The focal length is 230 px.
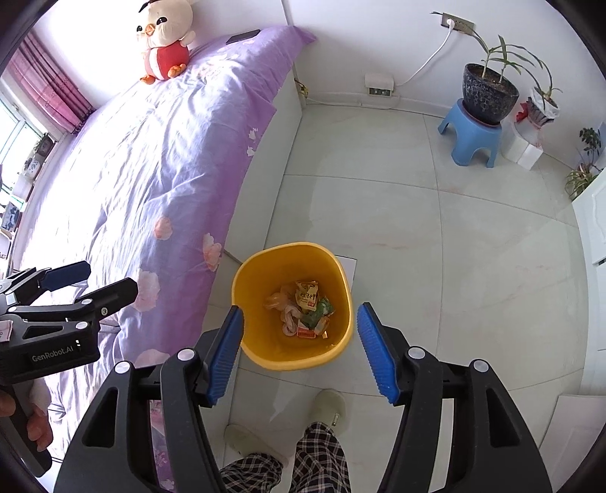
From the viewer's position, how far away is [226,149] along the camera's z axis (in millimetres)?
466

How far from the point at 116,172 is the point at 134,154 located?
0.281 ft

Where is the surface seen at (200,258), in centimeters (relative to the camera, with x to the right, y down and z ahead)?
(-19.4, 1.7, 41.6)

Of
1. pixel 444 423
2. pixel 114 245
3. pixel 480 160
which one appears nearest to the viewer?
pixel 114 245

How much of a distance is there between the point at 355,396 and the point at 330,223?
61.3 cm

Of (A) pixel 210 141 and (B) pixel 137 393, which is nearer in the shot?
(B) pixel 137 393

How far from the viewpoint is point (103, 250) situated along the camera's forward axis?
0.409 metres

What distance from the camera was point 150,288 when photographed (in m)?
0.343

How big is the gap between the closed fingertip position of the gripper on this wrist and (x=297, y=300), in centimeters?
46.2

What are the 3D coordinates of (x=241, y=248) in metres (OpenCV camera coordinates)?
(-0.186, -0.002, 0.693)

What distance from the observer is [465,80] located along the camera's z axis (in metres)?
0.556

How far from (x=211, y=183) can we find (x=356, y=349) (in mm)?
624

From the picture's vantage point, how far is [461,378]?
67 mm

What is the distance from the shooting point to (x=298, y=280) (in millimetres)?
597

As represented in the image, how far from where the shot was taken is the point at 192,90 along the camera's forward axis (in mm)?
595

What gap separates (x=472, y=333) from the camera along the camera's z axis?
24.07 inches

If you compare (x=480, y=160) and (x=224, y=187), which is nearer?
(x=224, y=187)

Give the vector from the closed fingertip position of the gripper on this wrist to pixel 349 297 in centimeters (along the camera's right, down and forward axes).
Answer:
(7.8, 4.3, 24.8)

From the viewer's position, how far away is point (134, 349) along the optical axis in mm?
311

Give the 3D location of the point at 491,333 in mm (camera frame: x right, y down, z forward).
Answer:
(682, 301, 591)

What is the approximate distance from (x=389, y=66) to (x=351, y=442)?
1541 millimetres

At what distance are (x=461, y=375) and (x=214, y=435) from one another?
83.1 centimetres

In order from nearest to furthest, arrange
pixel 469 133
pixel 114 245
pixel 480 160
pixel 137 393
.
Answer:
1. pixel 137 393
2. pixel 114 245
3. pixel 469 133
4. pixel 480 160

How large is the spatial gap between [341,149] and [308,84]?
17.58 inches

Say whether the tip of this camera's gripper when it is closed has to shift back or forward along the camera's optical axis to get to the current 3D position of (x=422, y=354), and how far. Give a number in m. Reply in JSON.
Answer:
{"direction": "back", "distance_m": 0.050}

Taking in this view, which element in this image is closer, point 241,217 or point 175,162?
point 175,162

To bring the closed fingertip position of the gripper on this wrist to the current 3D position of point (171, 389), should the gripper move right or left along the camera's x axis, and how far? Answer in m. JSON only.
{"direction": "left", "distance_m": 0.046}
